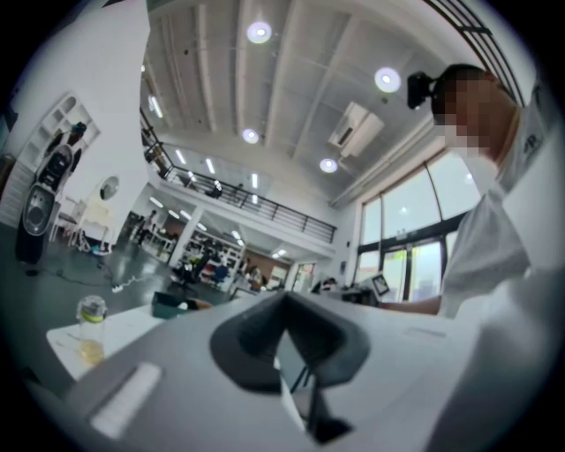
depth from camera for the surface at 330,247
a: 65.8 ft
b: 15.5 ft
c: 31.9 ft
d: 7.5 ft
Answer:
b
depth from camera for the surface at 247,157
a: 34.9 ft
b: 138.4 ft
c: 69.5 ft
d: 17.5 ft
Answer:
d
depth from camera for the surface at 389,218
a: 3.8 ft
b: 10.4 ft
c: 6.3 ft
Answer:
b
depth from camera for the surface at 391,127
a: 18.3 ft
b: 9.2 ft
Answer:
b
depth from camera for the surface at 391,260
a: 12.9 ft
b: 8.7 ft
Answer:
b
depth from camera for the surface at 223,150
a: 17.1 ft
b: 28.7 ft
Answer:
a
